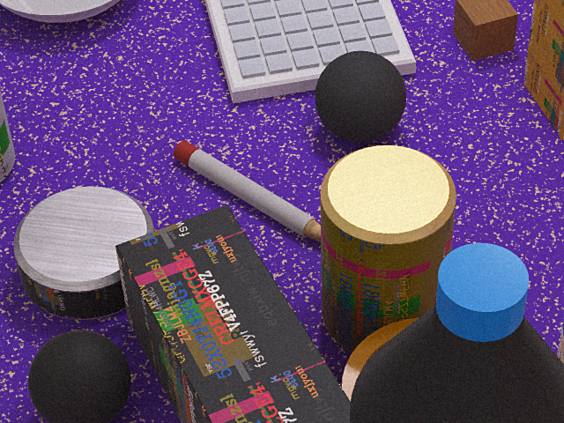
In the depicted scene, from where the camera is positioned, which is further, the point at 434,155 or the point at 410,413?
the point at 434,155

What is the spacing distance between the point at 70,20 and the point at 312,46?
0.176 metres

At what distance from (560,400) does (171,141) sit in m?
0.503

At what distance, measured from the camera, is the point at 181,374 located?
2.500 feet

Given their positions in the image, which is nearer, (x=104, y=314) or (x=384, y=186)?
(x=384, y=186)

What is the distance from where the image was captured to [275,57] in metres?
1.001

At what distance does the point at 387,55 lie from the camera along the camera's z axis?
1.003 m

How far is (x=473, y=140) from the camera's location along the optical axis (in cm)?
96.4

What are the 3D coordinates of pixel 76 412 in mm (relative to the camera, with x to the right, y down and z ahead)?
(-111, 109, 780)

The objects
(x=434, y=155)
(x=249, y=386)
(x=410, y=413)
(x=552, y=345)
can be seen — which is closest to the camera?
(x=410, y=413)

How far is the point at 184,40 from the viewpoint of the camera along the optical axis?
41.00 inches

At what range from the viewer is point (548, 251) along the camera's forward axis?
0.896 meters

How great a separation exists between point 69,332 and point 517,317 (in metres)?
0.376

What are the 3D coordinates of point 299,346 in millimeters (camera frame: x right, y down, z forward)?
(9, 72, 765)

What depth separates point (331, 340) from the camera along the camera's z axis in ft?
2.802

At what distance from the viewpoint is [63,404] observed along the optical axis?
77.8cm

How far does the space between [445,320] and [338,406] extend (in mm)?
263
